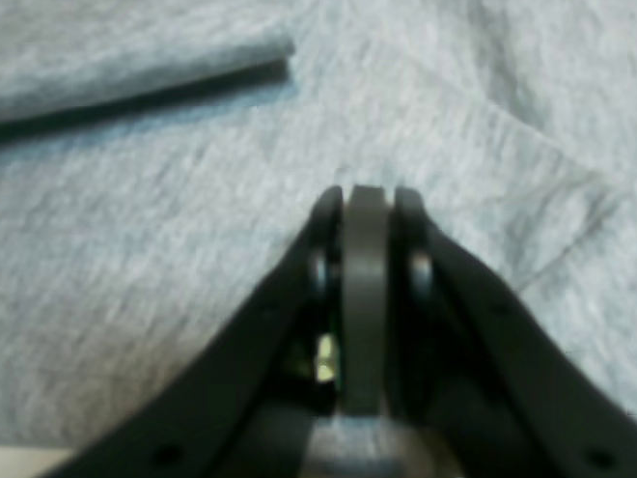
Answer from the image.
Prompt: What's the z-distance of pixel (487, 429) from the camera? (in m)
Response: 0.070 meters

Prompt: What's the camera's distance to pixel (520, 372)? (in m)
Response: 0.066 meters

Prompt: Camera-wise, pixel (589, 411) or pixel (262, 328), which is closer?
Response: pixel (589, 411)

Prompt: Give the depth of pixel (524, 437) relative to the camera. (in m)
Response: 0.058 meters

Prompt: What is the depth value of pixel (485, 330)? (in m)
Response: 0.074 meters

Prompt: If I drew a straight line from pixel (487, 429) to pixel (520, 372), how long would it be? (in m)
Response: 0.011 meters

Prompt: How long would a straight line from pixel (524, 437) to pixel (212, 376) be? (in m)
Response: 0.040 meters

